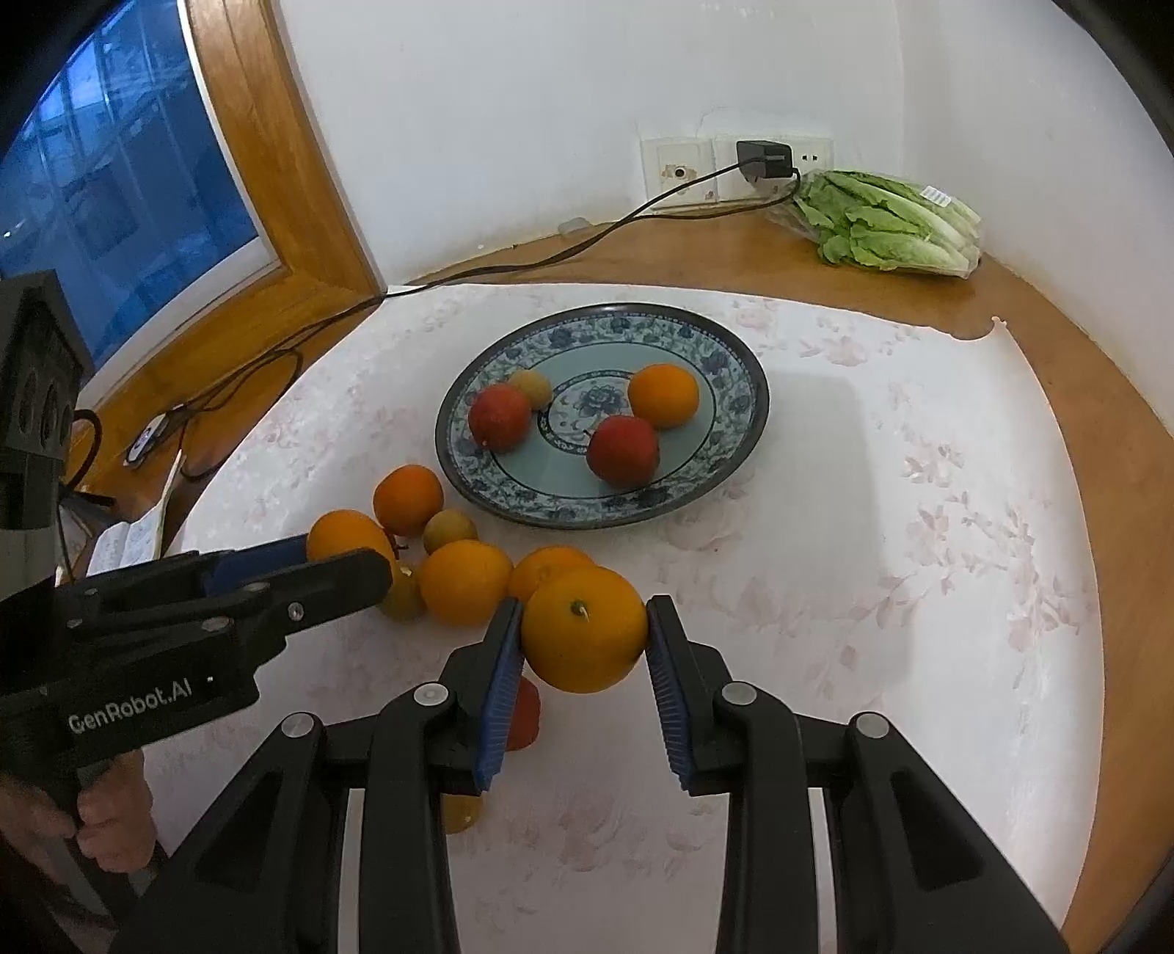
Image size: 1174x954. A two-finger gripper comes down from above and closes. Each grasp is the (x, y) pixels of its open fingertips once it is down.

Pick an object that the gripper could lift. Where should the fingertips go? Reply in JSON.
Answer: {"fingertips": [[615, 400], [648, 546]]}

